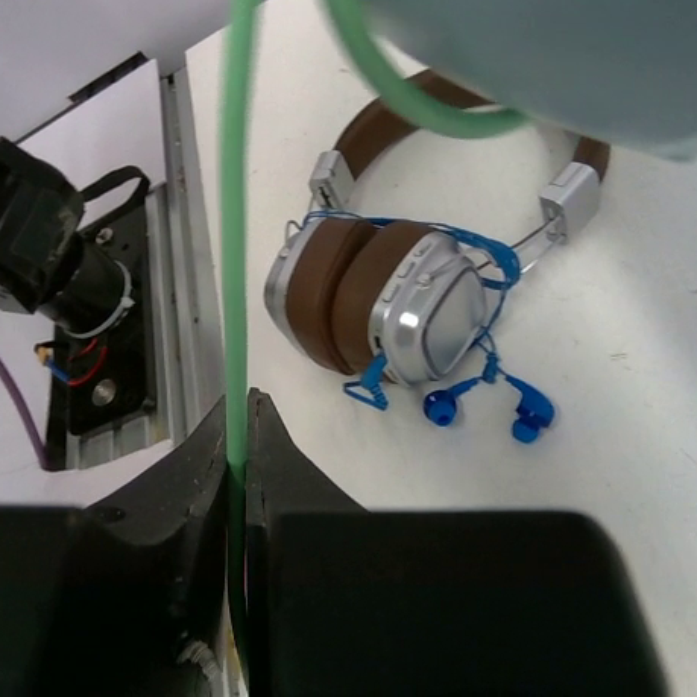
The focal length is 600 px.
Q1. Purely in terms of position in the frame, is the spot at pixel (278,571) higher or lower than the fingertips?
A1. lower

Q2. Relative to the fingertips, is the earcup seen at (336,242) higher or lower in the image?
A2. higher

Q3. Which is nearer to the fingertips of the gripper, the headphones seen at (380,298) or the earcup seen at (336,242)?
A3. headphones

